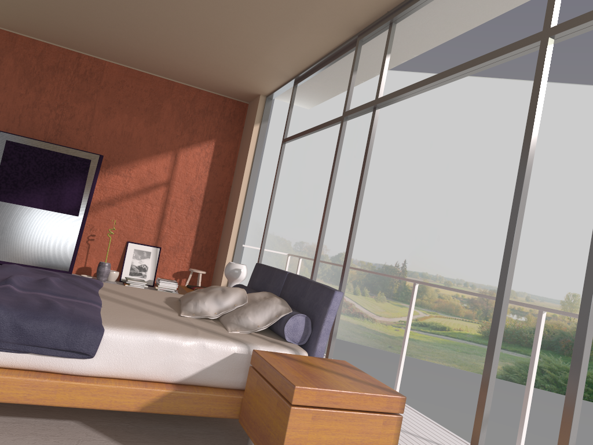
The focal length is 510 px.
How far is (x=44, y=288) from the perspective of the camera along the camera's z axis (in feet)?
10.1

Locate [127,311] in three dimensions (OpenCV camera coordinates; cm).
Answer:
(-102, 53, 309)

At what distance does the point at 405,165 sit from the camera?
23.4 meters

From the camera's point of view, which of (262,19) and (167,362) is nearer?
(167,362)

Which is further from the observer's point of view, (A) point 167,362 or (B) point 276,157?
(B) point 276,157

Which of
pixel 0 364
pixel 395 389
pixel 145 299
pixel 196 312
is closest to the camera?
pixel 0 364

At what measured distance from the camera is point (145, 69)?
7.00 m

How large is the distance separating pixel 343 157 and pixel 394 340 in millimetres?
8668

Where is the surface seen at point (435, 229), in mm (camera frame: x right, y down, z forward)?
(6110, 293, 22626)

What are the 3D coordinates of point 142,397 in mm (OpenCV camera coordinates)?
(-771, 872, 2564)

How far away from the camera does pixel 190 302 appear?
3499 millimetres

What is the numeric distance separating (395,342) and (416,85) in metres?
20.3

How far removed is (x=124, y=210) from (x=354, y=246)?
17.4m

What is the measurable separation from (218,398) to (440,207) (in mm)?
21136

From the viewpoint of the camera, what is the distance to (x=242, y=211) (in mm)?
7015

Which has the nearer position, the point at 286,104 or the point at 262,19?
the point at 262,19

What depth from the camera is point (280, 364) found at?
2512 millimetres

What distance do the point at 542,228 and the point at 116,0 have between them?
20.4m

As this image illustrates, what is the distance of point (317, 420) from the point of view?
2193 millimetres

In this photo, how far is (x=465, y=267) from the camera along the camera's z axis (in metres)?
22.1

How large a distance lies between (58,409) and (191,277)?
4506mm

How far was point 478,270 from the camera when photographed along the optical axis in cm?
2189

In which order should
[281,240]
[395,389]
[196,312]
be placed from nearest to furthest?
1. [196,312]
2. [395,389]
3. [281,240]
